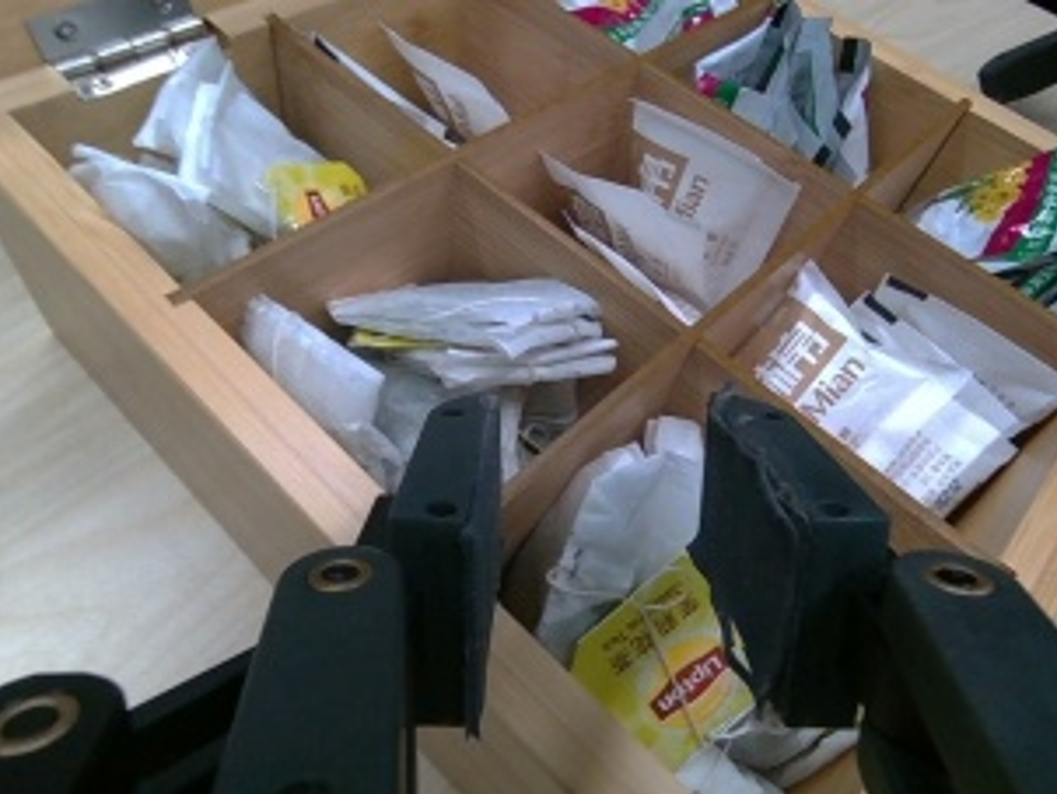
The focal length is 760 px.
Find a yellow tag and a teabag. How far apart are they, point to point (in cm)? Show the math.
Yellow tag: at (659, 676), depth ~ 12.2 cm
Teabag: at (1030, 386), depth ~ 17.7 cm
Difference in the image plane ~ 10.8 cm
Depth difference = 17.7 - 12.2 = 5.5 cm
Straight-line distance = sqrt(difference in the image plane**2 + depth difference**2) = sqrt(10.8**2 + 5.5**2) = 12.1 cm
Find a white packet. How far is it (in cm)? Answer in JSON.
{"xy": [456, 96], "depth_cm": 21.4}
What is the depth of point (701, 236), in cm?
18.3
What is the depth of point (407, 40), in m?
0.227
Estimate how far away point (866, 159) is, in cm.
23.0
